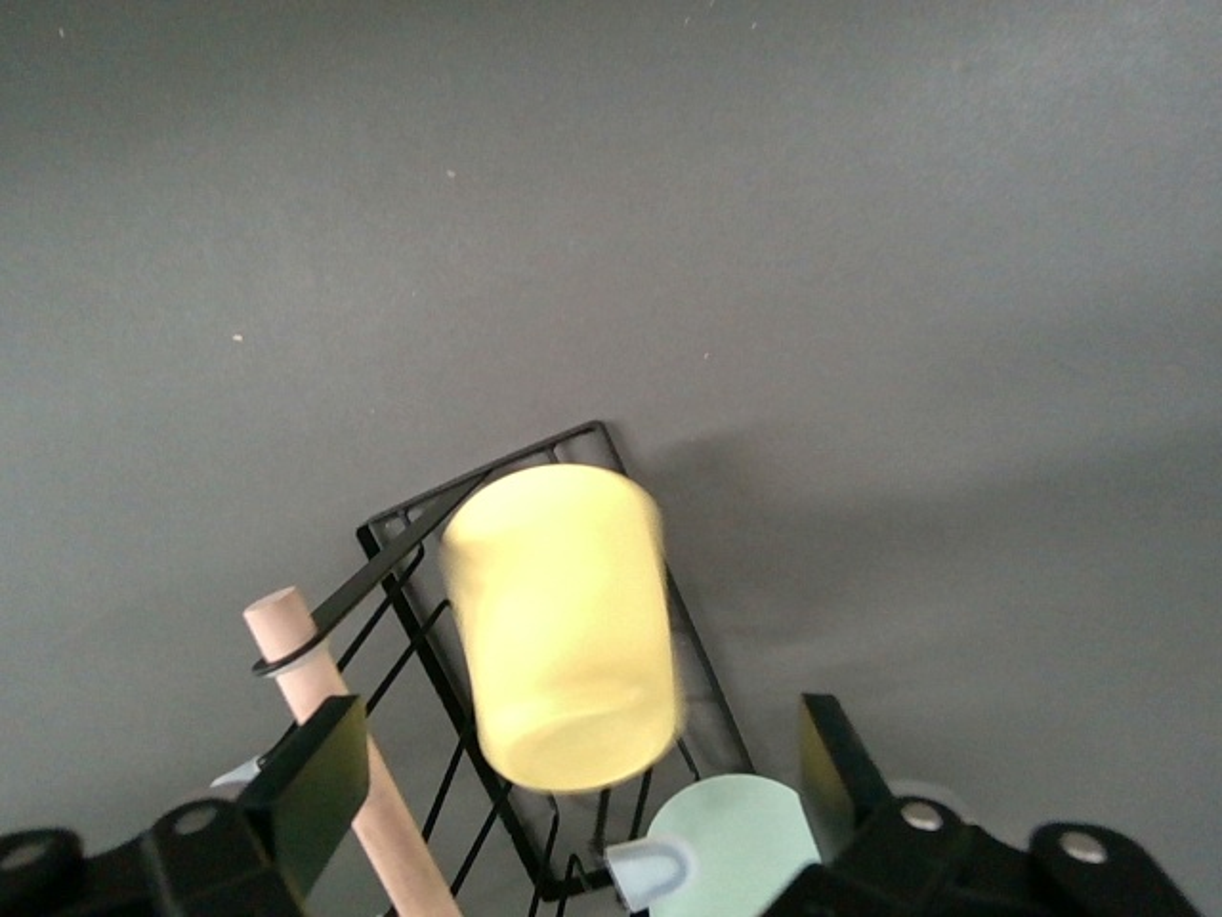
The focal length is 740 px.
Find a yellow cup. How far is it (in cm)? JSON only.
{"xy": [564, 621], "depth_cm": 21.4}
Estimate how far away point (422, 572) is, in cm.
37.0
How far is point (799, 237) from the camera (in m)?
0.32
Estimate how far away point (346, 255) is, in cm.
33.8
